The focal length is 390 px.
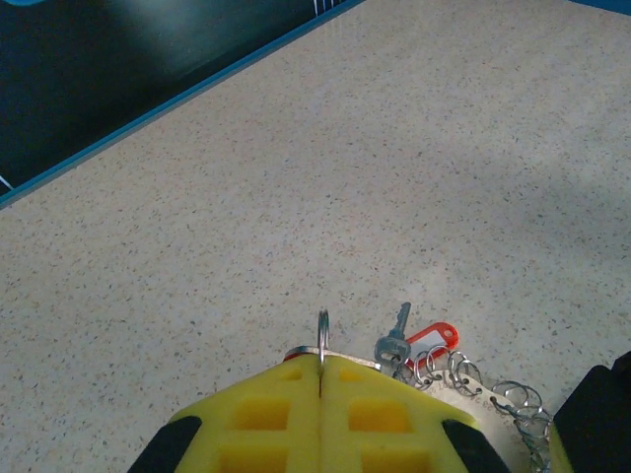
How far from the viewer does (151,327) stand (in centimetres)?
31.2

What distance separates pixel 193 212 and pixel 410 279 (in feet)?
0.716

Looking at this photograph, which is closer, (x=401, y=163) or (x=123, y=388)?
(x=123, y=388)

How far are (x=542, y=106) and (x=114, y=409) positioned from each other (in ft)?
1.652

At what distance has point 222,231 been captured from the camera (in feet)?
1.195

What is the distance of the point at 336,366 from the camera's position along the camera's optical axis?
83 mm

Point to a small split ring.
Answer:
(322, 330)

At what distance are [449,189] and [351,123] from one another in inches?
5.50

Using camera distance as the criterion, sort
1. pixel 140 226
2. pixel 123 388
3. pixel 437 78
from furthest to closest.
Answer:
pixel 437 78 > pixel 140 226 > pixel 123 388

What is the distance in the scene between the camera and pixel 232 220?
37.1cm

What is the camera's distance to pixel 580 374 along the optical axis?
260 millimetres

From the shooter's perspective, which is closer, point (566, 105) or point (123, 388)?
point (123, 388)

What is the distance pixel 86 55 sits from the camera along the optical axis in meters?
0.429

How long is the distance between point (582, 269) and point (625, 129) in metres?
0.192

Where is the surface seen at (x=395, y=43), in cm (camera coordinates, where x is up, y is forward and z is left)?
(26.6, 52.8, -11.1)

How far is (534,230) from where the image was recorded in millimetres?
331

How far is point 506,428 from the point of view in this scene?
245mm

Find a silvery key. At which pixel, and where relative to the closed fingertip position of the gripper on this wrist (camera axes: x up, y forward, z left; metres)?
(394, 340), offset (-0.043, 0.191, -0.058)

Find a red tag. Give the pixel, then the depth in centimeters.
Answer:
(434, 338), 28.4 centimeters

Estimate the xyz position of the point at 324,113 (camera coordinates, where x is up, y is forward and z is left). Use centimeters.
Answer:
(14.4, 45.3, -1.1)
